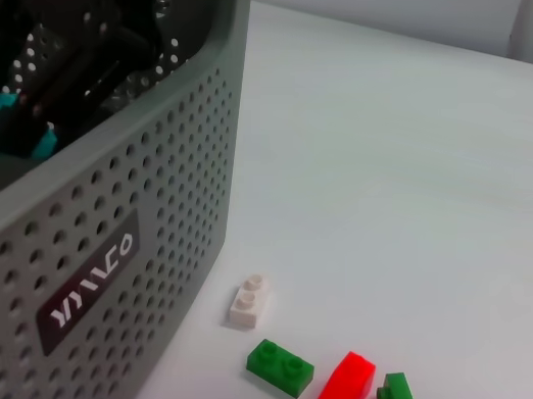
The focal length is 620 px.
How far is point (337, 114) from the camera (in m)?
0.578
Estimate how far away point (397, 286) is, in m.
0.388
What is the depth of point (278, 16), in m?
0.788
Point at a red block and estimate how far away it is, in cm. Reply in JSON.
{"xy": [350, 382], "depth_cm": 30.1}
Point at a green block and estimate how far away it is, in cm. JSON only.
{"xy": [289, 372], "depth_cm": 30.7}
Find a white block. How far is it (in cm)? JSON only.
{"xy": [248, 306], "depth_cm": 34.4}
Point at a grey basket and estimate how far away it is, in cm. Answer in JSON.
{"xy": [148, 176], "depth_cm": 23.8}
